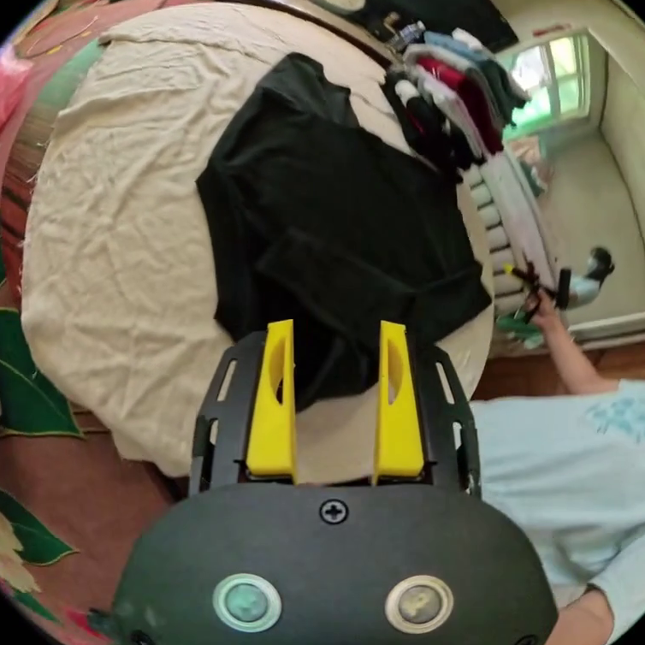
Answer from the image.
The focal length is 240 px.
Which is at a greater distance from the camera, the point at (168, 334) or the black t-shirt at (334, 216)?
black t-shirt at (334, 216)
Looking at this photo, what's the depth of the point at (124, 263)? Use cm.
15.6
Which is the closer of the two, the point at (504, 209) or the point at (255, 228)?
point at (255, 228)
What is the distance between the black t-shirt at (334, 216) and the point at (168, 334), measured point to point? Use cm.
22.9
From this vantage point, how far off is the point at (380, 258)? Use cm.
32.3
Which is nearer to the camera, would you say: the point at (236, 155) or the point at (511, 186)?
point at (236, 155)
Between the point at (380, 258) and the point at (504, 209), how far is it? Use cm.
112.6
